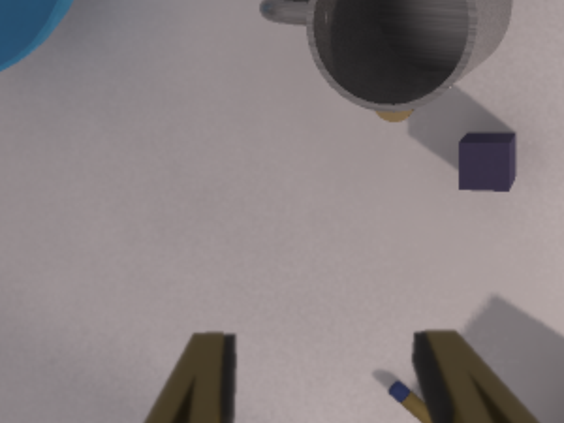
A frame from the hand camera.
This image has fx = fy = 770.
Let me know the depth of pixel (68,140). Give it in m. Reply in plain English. In this image, the depth of pixel (68,140) is roughly 0.496 m.
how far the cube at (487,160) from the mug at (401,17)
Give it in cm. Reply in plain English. The direct distance between the cube at (487,160) and the mug at (401,17) works out to 8.4 cm.
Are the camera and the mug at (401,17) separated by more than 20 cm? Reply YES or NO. YES
